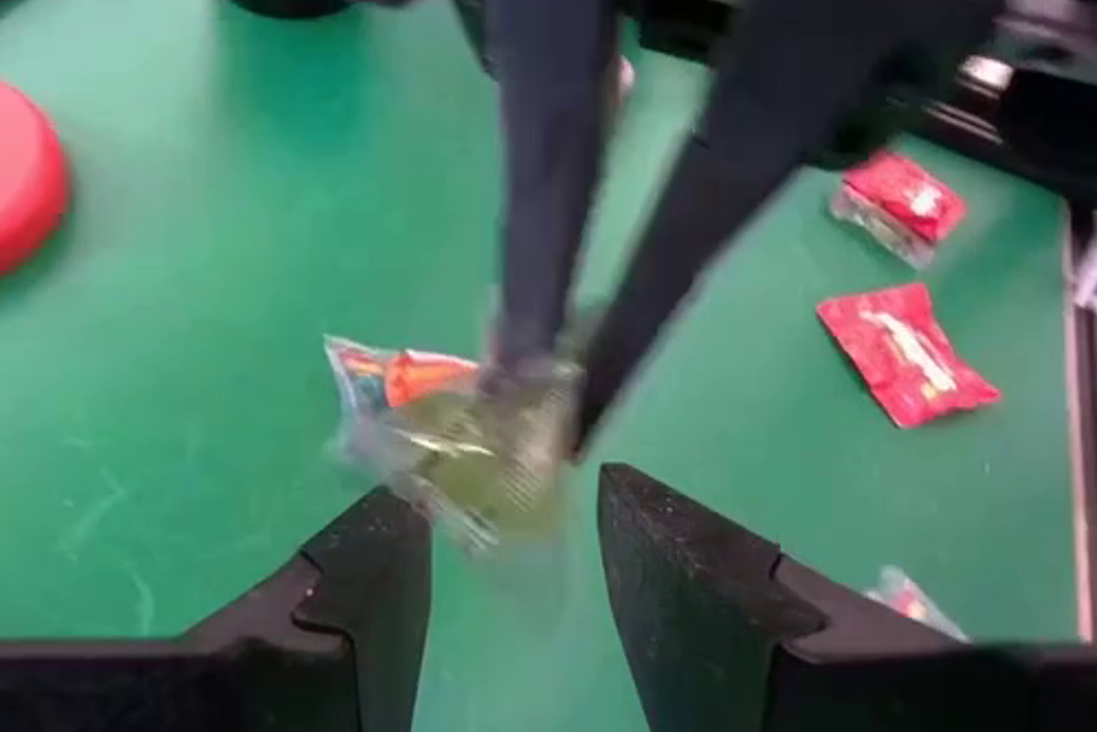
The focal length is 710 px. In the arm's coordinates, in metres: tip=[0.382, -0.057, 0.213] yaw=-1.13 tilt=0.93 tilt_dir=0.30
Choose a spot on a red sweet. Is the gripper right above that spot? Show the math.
Red sweet: pixel (922, 383)
Spot straight below the gripper: (518, 493)
Gap right in the picture ~ 0.292 m
Gap up in the picture ~ 0.166 m
Picture right, in the arm's axes = (cos(yaw), sin(yaw)) = (cos(-1.13), sin(-1.13)) = (0.427, -0.904)
Picture up, in the arm's axes = (-sin(yaw), cos(yaw)) = (0.904, 0.427)
Move = gap right * picture right + gap up * picture up = 0.292 * (0.427, -0.904) + 0.166 * (0.904, 0.427) = (0.275, -0.193) m
Target = tip + move = (0.382, -0.057) + (0.275, -0.193) = (0.657, -0.250) m
Length of the move = sqrt(0.275**2 + (-0.193)**2) = 0.336 m
Lined up (within 0.02 m)? 0.336 >= 0.02, so no
